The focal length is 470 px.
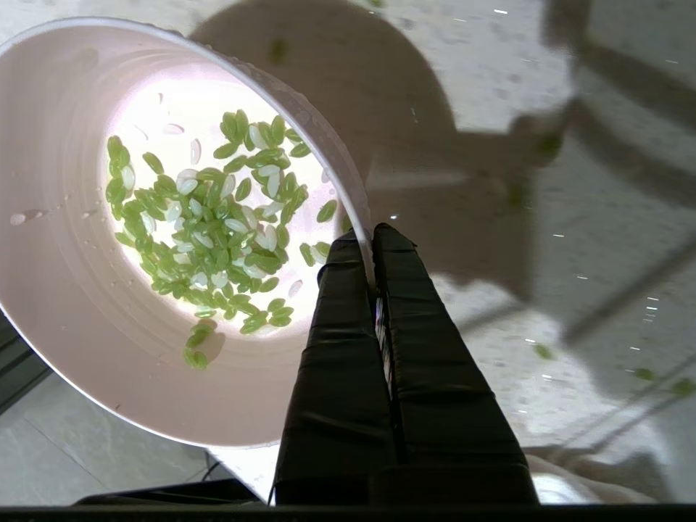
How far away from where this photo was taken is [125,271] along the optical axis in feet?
0.562

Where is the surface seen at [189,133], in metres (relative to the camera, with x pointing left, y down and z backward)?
(0.051, -0.041, -0.150)

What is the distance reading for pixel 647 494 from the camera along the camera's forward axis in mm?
199

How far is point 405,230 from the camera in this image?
0.177m

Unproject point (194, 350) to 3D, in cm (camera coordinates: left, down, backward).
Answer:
(5.8, 3.4, -17.3)

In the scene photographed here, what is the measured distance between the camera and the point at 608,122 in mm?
148

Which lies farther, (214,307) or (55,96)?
(214,307)

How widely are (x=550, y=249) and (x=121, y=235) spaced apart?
155 millimetres

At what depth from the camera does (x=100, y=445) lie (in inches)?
56.79

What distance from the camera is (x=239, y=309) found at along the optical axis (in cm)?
17.2

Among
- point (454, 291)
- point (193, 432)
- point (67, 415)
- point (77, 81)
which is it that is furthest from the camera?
point (67, 415)

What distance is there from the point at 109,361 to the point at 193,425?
0.038 metres

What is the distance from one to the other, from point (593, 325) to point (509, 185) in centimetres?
6.4

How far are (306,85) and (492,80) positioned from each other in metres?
0.062

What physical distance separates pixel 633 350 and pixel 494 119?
0.102 metres

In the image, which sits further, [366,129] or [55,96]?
[366,129]

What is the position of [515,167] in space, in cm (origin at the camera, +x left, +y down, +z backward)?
(-5.6, -3.1, -15.9)

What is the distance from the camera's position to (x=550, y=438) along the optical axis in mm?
201

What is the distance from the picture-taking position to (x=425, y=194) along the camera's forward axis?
0.170 meters

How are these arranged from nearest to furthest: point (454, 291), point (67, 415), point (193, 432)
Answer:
point (193, 432), point (454, 291), point (67, 415)

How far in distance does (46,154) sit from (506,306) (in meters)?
0.169

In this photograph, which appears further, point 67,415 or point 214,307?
point 67,415

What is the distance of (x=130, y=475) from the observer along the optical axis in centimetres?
147.0
